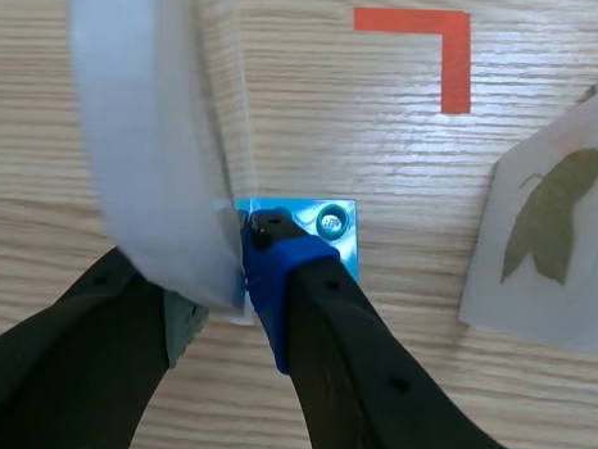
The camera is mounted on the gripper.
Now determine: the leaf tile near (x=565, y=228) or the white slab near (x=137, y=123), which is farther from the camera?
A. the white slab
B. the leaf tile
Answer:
B
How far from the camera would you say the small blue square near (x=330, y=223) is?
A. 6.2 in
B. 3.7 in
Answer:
A
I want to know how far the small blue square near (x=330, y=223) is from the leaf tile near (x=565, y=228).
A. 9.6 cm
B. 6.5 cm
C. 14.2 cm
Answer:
B
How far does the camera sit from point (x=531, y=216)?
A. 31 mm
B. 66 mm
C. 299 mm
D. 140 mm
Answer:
D
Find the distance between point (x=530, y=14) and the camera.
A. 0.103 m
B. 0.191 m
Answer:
B
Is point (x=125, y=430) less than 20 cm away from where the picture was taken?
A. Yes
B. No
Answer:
A
